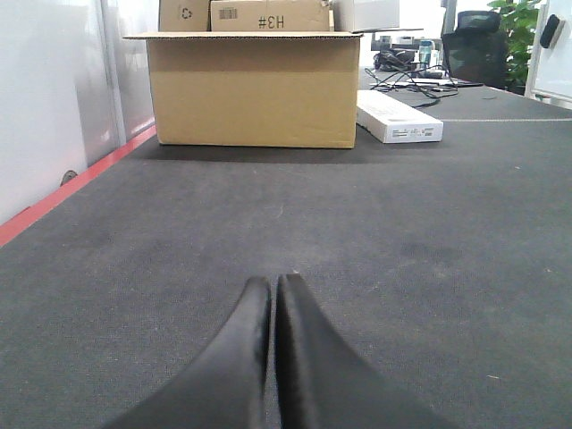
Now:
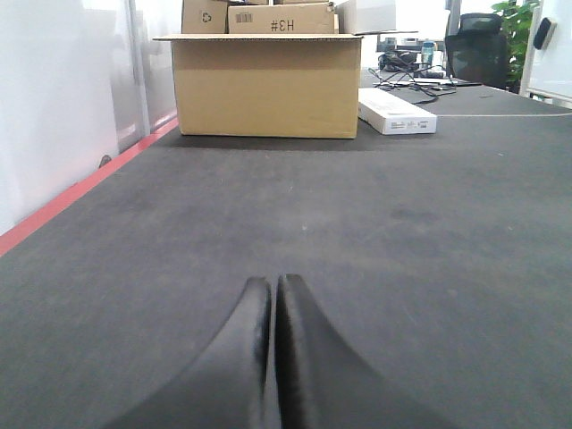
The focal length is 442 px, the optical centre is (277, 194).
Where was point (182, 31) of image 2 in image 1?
[159, 29]
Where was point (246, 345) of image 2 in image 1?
on the gripper
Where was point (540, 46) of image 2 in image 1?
[547, 45]
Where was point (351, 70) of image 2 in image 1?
[349, 71]
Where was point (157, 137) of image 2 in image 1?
[133, 146]
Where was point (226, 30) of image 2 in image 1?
[208, 28]
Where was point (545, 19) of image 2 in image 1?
[553, 16]
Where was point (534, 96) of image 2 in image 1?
[538, 98]
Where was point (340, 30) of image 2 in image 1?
[335, 28]
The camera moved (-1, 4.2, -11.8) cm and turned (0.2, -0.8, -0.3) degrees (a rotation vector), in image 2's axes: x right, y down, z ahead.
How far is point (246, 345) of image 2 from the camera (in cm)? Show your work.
In image 1: it moves with the camera, so can't triangulate
Depth by eye ≈ 8.2 cm
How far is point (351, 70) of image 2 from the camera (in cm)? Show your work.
In image 1: (349, 71)
Lens distortion: small
Without the rotation = (349, 71) rotated by (-0.2, 0.8, 0.3) degrees = (356, 73)
Parallax in x = 356 - 351 = 5 px, too small to triangulate
Depth by eye ≈ 104.8 cm
